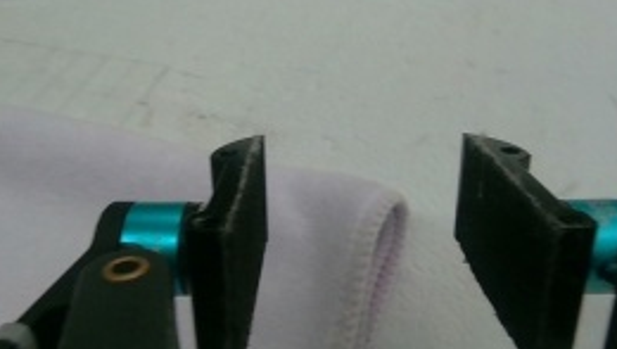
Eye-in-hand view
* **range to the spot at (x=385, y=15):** 23.0 centimeters
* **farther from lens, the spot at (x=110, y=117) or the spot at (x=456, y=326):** the spot at (x=110, y=117)
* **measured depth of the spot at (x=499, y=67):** 19.6 centimeters
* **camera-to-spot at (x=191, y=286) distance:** 7.6 centimeters
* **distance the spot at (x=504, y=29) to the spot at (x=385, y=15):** 5.2 centimeters
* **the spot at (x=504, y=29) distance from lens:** 20.8 centimeters
